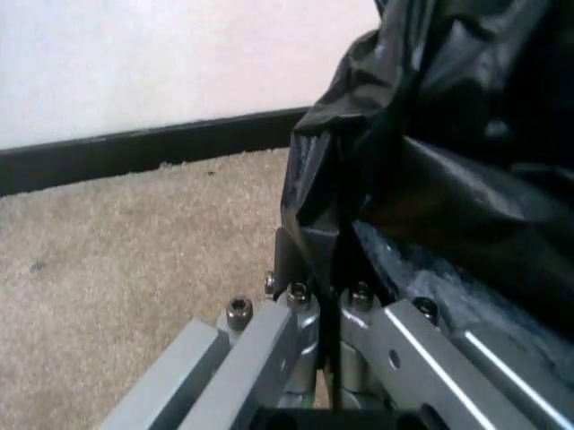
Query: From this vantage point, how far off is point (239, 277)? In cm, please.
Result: 35.0 cm
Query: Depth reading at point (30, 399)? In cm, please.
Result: 26.0 cm
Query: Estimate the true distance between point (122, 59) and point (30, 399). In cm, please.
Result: 30.5 cm
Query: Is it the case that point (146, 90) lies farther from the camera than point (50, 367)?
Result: Yes
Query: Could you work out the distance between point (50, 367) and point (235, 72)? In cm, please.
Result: 34.3 cm
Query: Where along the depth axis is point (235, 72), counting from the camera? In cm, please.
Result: 42.4 cm
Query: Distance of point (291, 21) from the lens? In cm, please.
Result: 40.7 cm
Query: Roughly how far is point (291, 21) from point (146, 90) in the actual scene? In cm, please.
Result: 21.8 cm
